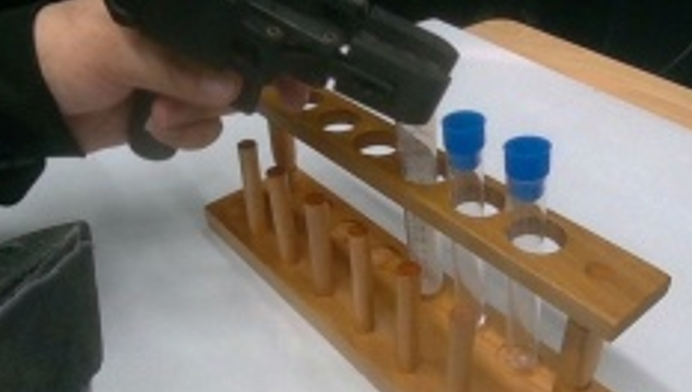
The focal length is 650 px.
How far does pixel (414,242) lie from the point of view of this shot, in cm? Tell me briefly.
The depth of pixel (414,242) is 29.9 cm.
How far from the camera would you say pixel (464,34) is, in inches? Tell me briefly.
From the viewpoint of this photo, pixel (464,34) is 24.4 in away.
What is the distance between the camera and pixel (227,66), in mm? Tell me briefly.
In camera coordinates, pixel (227,66) has a depth of 236 mm.
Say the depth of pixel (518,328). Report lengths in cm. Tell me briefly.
The range from the camera to pixel (518,328) is 26.9 cm.
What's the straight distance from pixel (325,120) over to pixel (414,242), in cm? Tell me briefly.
The straight-line distance between pixel (325,120) and pixel (414,242) is 7.8 cm.
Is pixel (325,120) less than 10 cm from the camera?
nope
